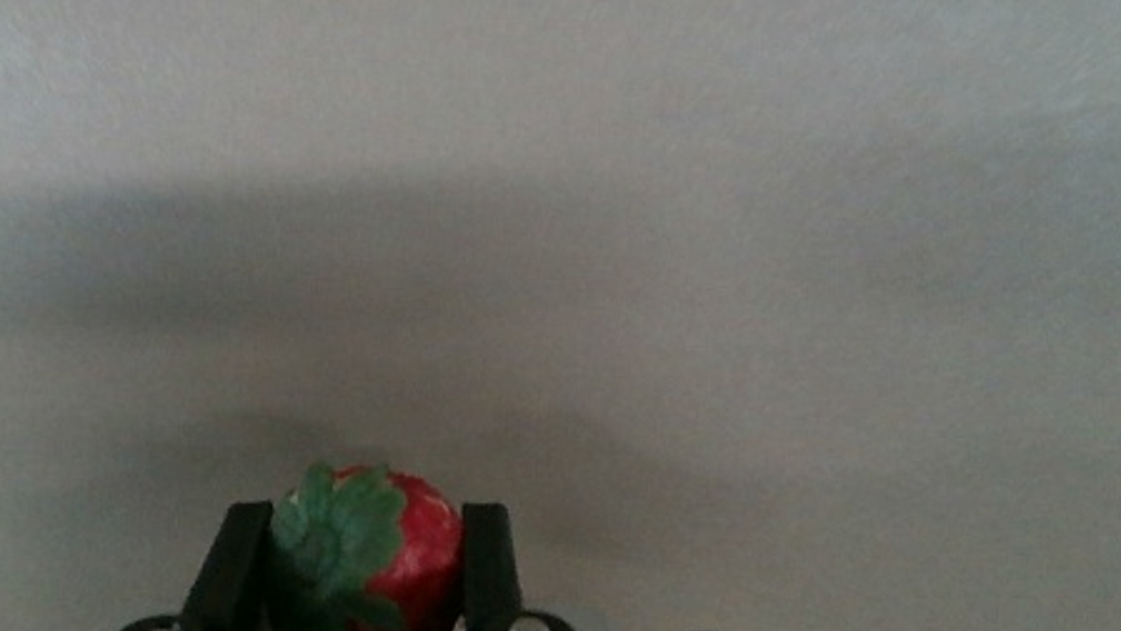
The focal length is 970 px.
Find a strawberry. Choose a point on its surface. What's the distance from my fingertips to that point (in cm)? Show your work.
Where the fingertips would meet: pixel (368, 554), depth ≈ 16.4 cm
Strawberry: pixel (366, 542), depth ≈ 13.5 cm
Forward = object depth - fingertip depth = 13.5 - 16.4 = -2.9 cm
Right of the fingertips ≈ 0.2 cm
Down from the fingertips ≈ -1.2 cm
Distance = sqrt(forward^2 + right^2 + down^2) = sqrt((-2.9)^2 + 0.2^2 + (-1.2)^2) = 3.1 cm
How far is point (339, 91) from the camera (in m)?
0.199
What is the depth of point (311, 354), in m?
0.206
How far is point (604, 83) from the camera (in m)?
0.187
